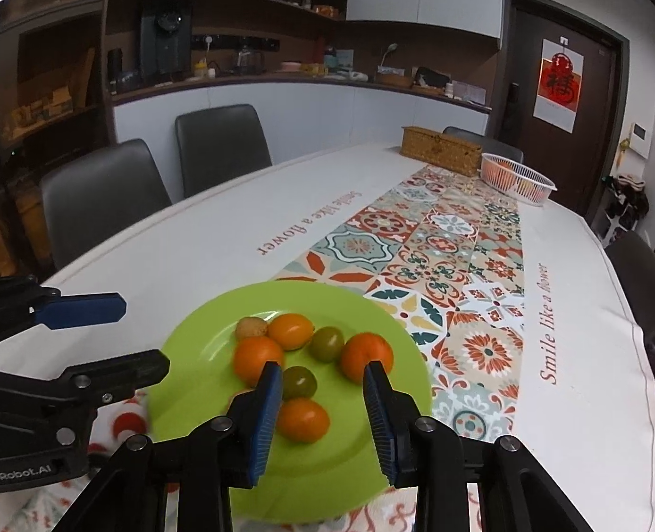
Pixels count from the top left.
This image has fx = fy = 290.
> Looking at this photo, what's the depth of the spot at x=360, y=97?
1.739 meters
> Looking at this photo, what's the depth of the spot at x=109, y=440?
0.150 meters
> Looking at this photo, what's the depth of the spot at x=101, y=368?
0.085 meters
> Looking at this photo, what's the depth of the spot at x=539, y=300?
0.331 meters
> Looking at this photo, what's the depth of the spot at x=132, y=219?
0.688 meters
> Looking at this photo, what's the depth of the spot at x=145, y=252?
0.361 meters
